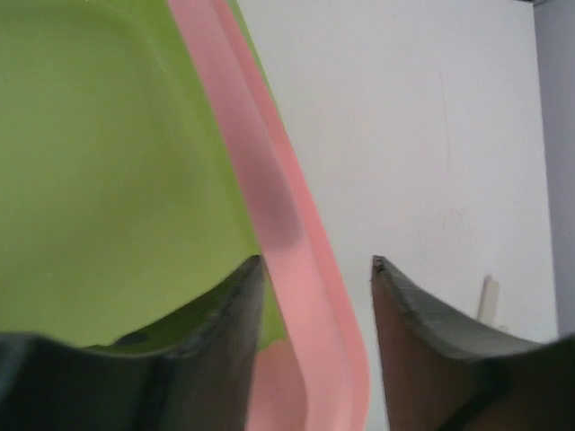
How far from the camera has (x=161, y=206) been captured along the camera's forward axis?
10.56 inches

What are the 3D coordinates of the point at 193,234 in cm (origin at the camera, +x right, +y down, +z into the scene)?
(-6.6, 1.4, 28.0)

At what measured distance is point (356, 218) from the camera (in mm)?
357

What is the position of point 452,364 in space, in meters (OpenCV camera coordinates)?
(0.024, 0.022, 0.055)

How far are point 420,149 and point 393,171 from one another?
0.05 m

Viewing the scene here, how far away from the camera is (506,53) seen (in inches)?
18.66

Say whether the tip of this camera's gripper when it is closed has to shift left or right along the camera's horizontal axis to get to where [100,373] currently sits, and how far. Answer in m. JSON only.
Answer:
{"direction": "left", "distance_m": 0.033}

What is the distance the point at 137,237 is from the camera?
10.33 inches

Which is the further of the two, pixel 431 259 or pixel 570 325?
pixel 570 325

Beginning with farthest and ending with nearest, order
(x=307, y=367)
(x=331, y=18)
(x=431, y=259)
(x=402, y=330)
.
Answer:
(x=431, y=259), (x=331, y=18), (x=307, y=367), (x=402, y=330)

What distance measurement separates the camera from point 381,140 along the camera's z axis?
0.37 m

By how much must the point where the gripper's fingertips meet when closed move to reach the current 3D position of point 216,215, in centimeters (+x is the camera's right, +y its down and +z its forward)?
(-6.3, -1.9, 13.8)

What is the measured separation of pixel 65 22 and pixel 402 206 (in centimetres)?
30.7

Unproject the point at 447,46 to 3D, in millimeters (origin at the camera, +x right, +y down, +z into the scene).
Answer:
(179, -190, 416)

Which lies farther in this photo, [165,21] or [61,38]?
[165,21]

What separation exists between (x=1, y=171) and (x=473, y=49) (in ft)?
1.53

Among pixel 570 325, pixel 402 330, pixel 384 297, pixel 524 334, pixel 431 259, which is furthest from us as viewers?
pixel 570 325

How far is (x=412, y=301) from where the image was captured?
0.09 metres

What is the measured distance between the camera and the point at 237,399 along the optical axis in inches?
4.05

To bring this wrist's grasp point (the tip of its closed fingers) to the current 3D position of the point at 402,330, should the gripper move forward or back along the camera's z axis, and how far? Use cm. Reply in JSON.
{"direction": "back", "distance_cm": 6.0}

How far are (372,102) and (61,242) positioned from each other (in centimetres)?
27.7

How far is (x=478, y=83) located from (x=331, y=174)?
25.1 centimetres

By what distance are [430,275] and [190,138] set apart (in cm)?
28.9

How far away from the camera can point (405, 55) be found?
0.38 metres

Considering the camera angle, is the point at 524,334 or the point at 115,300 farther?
the point at 524,334

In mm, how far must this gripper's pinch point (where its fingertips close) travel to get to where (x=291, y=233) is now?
15

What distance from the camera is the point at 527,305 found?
1.705ft
